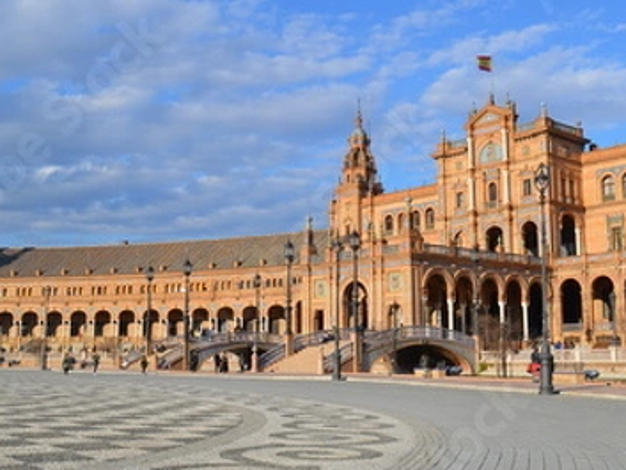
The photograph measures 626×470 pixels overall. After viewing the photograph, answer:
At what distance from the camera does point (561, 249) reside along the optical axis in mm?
76255

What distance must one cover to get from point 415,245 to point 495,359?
12643 millimetres

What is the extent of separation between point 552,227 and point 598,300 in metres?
7.86

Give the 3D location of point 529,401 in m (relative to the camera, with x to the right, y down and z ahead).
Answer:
(6.35, 4.89, 24.13)

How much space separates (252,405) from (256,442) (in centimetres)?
900

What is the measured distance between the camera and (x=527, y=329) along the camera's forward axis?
7444 cm

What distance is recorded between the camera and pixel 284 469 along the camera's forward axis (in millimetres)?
10981

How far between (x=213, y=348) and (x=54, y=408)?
149 feet

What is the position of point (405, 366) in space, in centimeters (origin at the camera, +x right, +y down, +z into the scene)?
(665, 945, 5949)

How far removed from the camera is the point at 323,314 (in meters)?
76.3

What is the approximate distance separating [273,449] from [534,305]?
68290 millimetres

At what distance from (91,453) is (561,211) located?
2748 inches

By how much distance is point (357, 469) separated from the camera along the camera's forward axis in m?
11.0

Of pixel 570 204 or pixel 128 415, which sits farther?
pixel 570 204

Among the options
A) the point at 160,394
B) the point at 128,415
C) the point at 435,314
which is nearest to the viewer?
the point at 128,415

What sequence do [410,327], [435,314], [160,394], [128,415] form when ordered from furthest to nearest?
[435,314]
[410,327]
[160,394]
[128,415]

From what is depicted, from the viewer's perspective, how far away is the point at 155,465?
11.3 meters

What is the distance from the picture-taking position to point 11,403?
23.8 meters

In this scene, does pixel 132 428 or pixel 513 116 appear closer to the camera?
pixel 132 428

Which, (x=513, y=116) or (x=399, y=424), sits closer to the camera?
(x=399, y=424)

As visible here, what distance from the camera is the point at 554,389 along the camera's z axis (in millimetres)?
27795

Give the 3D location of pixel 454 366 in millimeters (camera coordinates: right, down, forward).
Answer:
(9954, 9203, 57820)

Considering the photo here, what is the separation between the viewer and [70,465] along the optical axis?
11.2m
